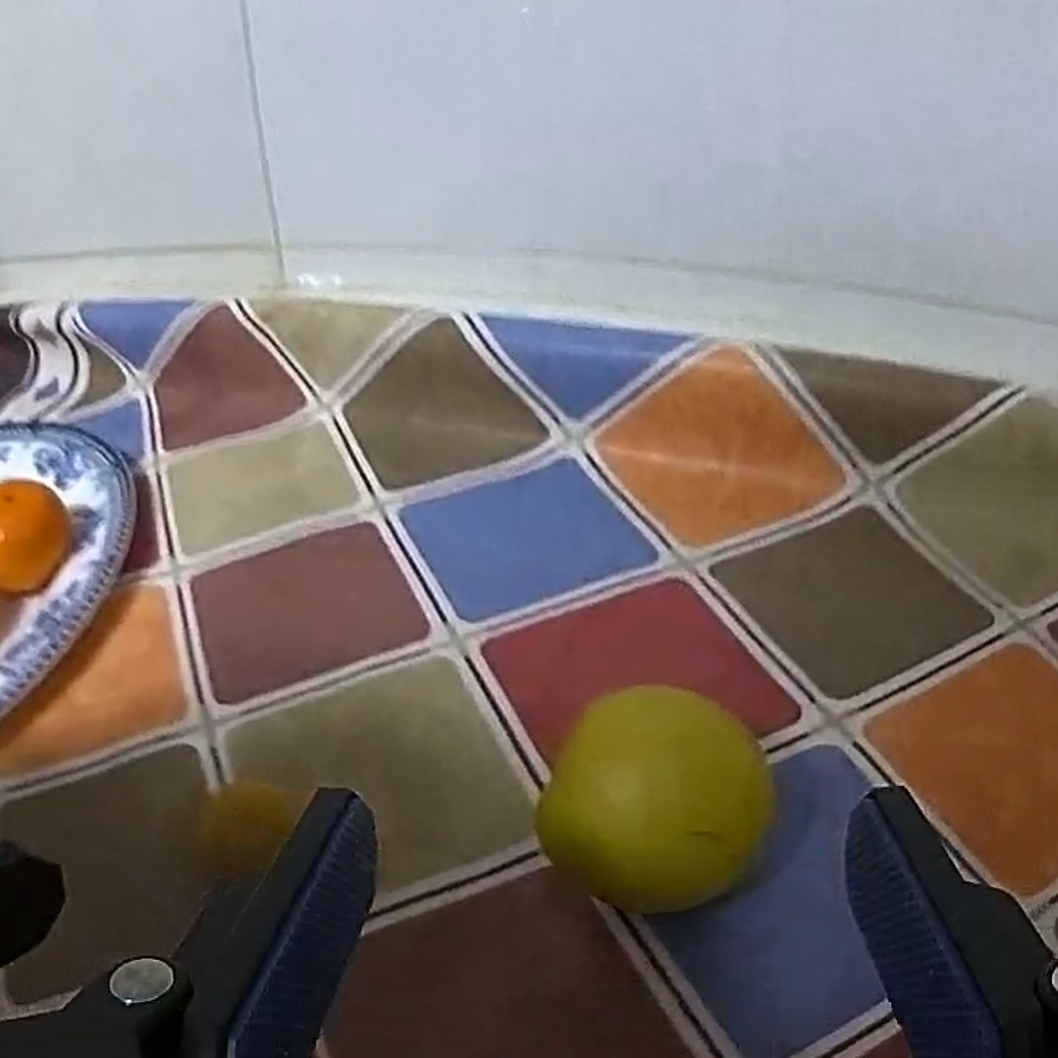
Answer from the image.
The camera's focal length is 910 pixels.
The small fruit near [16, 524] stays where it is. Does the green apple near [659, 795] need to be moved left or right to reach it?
Left.
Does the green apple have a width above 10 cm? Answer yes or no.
No.
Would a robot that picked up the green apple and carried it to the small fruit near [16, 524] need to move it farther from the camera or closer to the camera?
Farther.
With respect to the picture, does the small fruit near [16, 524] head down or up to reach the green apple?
Down.
